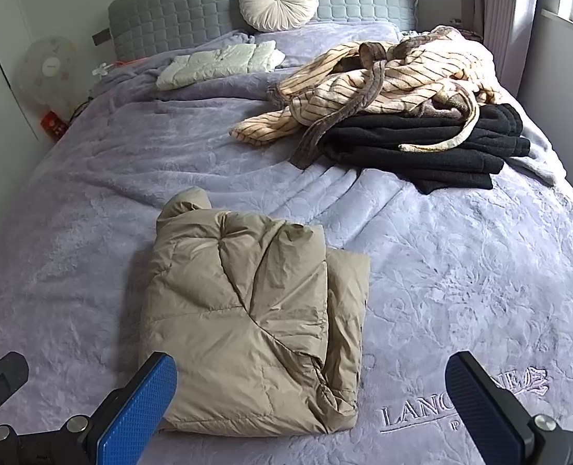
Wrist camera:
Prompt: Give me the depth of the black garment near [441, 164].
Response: 50.2 cm

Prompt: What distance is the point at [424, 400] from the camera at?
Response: 30.5 cm

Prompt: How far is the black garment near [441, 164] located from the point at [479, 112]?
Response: 17.4 cm

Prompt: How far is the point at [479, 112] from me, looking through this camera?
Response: 52.8 cm

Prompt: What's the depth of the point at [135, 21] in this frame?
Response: 126.5 cm

